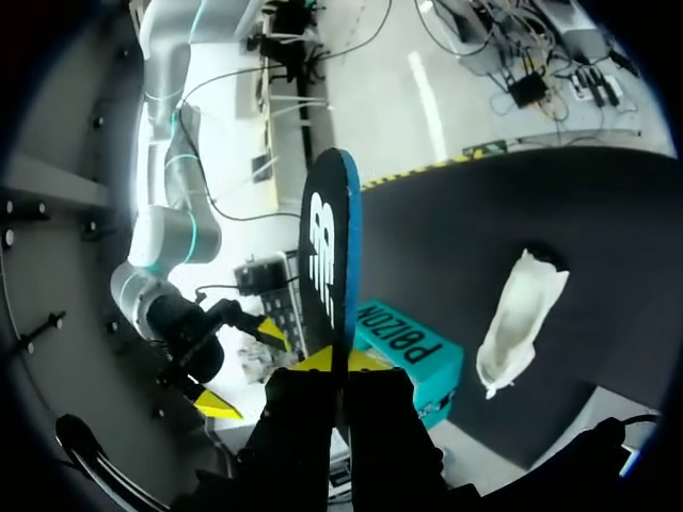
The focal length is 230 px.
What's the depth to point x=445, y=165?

0.41 m from the camera.

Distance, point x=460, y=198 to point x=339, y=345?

The distance is about 0.42 m.

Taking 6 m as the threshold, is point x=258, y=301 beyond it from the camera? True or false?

false

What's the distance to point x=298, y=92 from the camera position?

Somewhere near 2.61 m.

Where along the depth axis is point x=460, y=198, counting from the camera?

Close to 0.40 m.

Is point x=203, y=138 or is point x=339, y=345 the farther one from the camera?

It would be point x=203, y=138.

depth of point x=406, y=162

I'd estimate 1.51 m.

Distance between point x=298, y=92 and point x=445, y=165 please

My estimate is 3.33 m.

